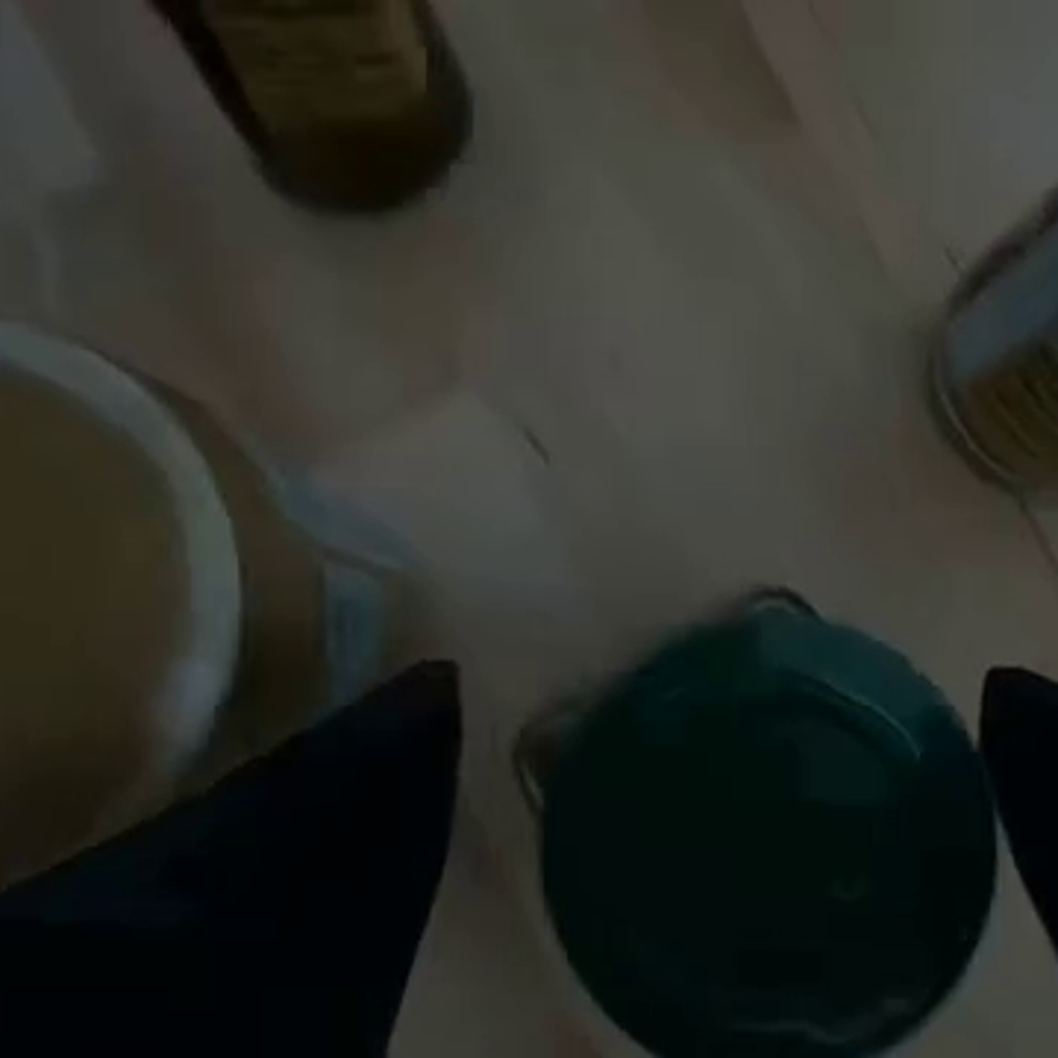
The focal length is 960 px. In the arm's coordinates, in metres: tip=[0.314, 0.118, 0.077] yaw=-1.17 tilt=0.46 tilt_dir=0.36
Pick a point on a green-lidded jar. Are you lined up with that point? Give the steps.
Green-lidded jar: pixel (762, 830)
Spot straight below the gripper: (737, 695)
Gap right in the picture ≈ 0.000 m
Gap up in the picture ≈ -0.011 m
Picture right, in the arm's axes = (cos(yaw), sin(yaw)) = (cos(-1.17), sin(-1.17)) = (0.390, -0.921)
Picture up, in the arm's axes = (-sin(yaw), cos(yaw)) = (0.921, 0.390)
Move = gap right × picture right + gap up × picture up = 0.000 × (0.390, -0.921) + (-0.011) × (0.921, 0.390) = (-0.010, -0.004) m
Target = tip + move = (0.314, 0.118) + (-0.010, -0.004) = (0.304, 0.114) m
Length of the move = √((-0.010)² + (-0.004)²) = 0.011 m
Lined up (within 0.02 m)? 0.011 < 0.02, so yes
